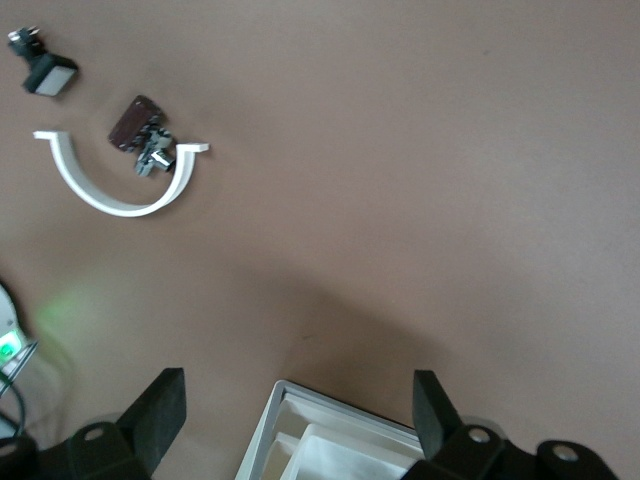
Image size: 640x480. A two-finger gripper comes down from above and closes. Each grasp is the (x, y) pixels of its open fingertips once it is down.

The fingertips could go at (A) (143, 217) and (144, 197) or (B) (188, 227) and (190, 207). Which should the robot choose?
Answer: A

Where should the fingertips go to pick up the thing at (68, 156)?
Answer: [[131, 196], [134, 220]]

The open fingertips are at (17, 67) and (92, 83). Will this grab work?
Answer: No

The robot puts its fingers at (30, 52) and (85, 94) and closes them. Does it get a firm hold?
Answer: Yes

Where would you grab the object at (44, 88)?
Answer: [[39, 107], [72, 42]]

